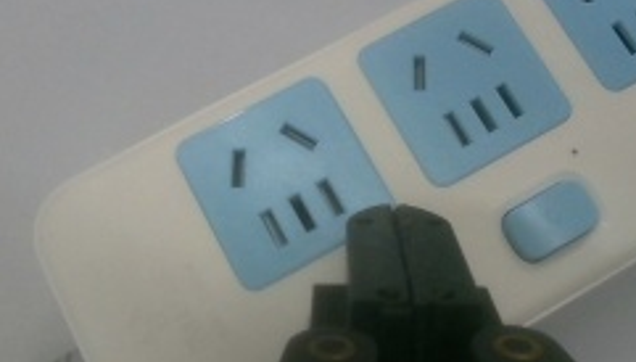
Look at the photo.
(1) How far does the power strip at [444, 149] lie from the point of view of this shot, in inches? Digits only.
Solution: 4.6
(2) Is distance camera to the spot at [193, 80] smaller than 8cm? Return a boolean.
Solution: False
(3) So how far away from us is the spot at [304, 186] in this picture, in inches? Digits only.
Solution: 4.5
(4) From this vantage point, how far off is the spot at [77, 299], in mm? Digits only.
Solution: 111
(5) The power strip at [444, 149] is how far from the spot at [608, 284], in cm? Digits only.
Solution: 5.9
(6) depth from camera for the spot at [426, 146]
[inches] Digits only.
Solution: 4.6
